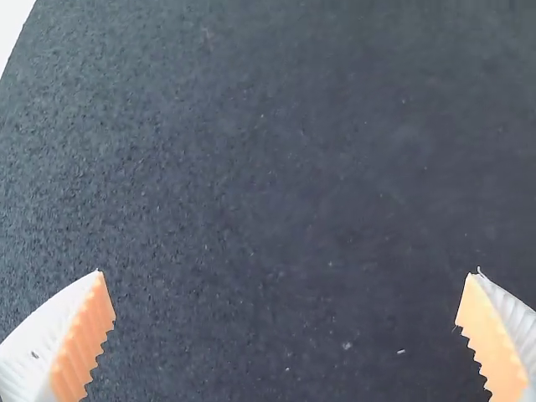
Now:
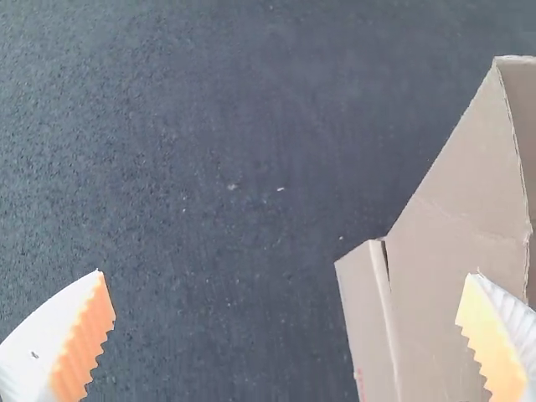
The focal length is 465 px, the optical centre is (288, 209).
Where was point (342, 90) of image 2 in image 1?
[479, 229]
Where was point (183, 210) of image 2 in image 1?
[287, 367]
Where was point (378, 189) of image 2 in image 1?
hidden
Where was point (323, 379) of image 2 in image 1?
out of view
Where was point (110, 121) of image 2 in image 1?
[198, 239]
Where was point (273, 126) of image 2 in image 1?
[401, 271]
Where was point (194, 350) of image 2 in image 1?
out of view
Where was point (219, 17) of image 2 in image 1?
[341, 111]
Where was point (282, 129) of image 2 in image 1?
[411, 276]
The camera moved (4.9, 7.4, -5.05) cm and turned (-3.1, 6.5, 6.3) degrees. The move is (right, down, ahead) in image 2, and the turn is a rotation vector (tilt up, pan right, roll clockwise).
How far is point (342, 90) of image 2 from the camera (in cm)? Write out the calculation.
Same point in image 1: (479, 229)
Lens distortion: too large to triangulate
Depth: about 33.2 cm
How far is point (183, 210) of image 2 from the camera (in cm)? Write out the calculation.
Same point in image 1: (287, 367)
Lens distortion: too large to triangulate
Depth: about 29.7 cm
